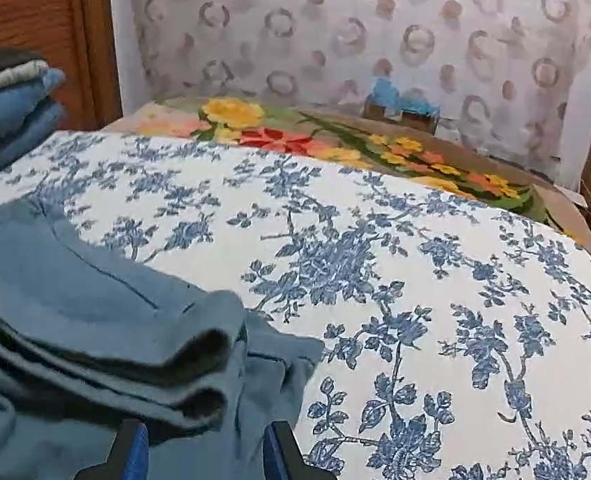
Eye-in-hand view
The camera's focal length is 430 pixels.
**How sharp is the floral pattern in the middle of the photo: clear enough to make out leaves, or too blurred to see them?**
Clear enough to make out leaves

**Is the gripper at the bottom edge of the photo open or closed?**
The gripper is open, with a gap between its two fingers.

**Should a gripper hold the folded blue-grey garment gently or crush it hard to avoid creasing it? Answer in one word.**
Gently

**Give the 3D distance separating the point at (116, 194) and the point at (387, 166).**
91.4cm

